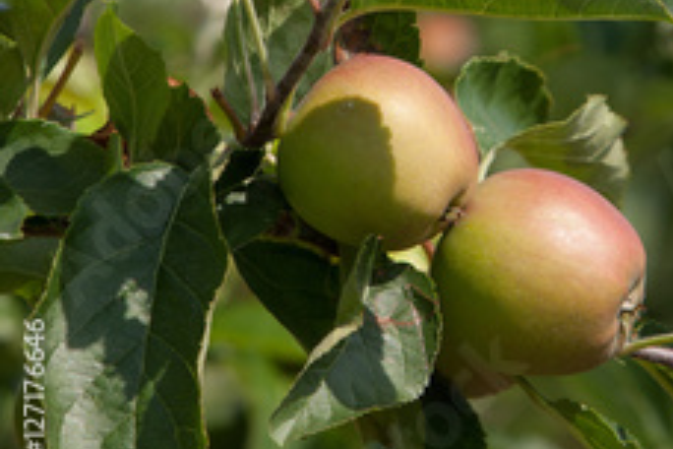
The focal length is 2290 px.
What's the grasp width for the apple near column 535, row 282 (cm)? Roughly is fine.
5
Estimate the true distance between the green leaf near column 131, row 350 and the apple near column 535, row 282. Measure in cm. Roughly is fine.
9
